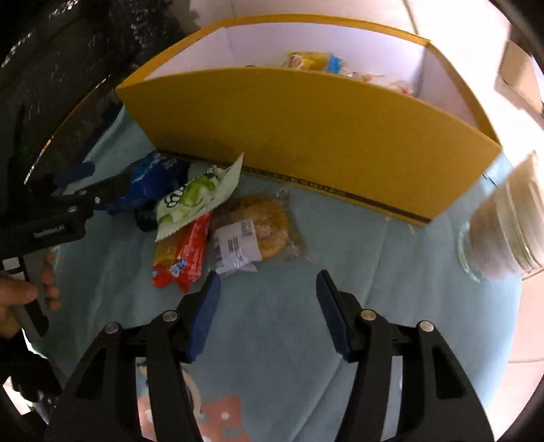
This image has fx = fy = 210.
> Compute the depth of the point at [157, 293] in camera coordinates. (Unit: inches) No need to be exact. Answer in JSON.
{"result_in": 7}
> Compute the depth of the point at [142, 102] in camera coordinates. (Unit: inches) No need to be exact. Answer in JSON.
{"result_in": 6}
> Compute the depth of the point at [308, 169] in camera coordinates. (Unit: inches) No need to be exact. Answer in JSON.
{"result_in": 6}
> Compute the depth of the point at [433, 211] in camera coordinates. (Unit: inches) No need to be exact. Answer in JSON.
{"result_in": 5}
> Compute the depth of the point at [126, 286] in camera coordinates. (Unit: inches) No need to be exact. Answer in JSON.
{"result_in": 7}
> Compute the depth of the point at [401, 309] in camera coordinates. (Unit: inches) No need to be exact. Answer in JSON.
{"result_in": 5}
